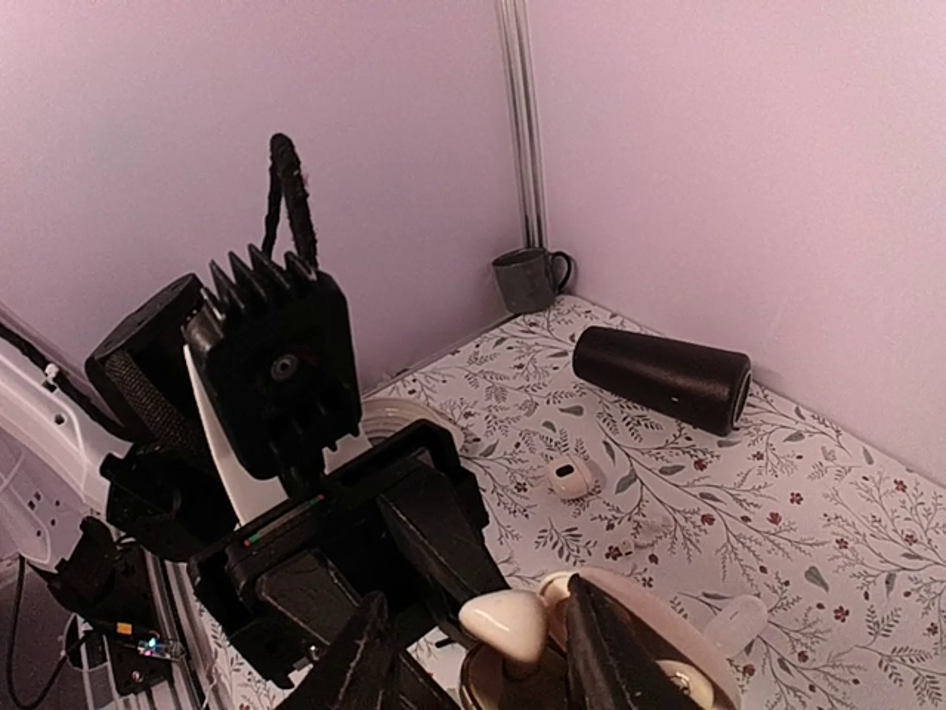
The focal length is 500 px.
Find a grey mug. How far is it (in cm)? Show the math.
Location: (529, 287)
Edge pixels: (499, 287), (573, 269)
Apparent size = sqrt((573 - 499)**2 + (287 - 269)**2) = 76 px
Real size ~ 12.7 cm
Distance = focal length * real size / apparent size = 500 * 12.7 / 76 = 83.6 cm
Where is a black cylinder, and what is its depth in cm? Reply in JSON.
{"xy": [695, 383], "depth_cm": 51.2}
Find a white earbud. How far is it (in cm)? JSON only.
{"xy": [507, 620], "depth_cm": 9.1}
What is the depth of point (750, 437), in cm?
52.9
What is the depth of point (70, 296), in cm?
45.7
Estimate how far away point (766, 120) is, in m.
0.439
